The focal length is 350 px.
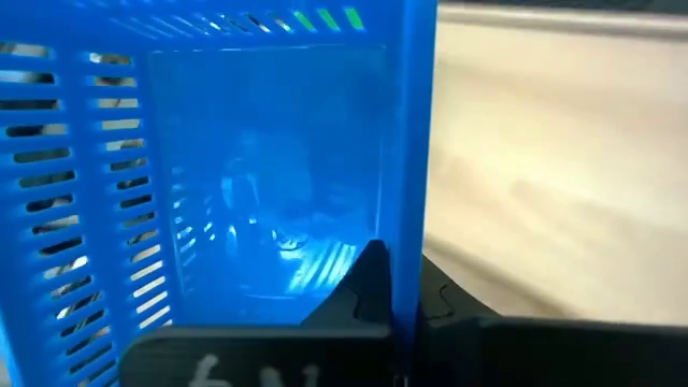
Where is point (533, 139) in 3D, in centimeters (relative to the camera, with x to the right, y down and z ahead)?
(14.5, -4.3, 26.6)

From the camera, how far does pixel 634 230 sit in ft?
0.71

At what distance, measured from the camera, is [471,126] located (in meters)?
0.30

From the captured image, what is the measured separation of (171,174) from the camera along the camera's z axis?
178mm

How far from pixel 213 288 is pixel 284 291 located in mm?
41

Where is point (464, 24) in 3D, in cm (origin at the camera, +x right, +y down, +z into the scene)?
(11.6, -16.7, 33.7)

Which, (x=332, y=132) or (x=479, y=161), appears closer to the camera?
(x=332, y=132)

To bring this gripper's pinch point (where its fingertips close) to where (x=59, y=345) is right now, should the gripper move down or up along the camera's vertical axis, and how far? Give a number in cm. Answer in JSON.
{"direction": "down", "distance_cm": 4.1}

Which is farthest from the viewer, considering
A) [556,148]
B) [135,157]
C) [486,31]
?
[486,31]

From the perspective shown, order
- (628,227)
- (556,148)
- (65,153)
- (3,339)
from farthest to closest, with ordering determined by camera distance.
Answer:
(556,148)
(628,227)
(65,153)
(3,339)

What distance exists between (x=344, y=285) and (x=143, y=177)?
0.14 meters

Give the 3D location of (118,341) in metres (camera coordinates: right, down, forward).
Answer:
(-0.104, 0.067, 0.157)

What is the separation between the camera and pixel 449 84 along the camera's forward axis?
1.058 ft

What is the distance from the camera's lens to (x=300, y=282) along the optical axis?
0.18 meters

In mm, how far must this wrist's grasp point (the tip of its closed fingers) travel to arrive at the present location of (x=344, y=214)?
60

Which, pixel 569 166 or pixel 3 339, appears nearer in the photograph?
pixel 3 339

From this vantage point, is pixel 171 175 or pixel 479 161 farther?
pixel 479 161

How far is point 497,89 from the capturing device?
0.967 feet

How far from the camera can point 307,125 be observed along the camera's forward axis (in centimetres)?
16.1

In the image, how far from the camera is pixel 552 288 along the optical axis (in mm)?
231

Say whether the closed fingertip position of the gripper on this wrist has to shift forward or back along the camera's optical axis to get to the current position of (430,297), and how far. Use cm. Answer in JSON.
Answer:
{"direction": "back", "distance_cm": 4.1}

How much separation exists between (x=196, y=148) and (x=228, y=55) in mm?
48

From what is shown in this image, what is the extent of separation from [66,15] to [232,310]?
15.0 centimetres

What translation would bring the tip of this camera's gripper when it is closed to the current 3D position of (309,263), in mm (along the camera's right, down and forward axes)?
(-30, 17, 68)

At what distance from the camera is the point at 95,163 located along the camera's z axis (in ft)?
0.49

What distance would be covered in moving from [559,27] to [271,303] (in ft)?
1.02
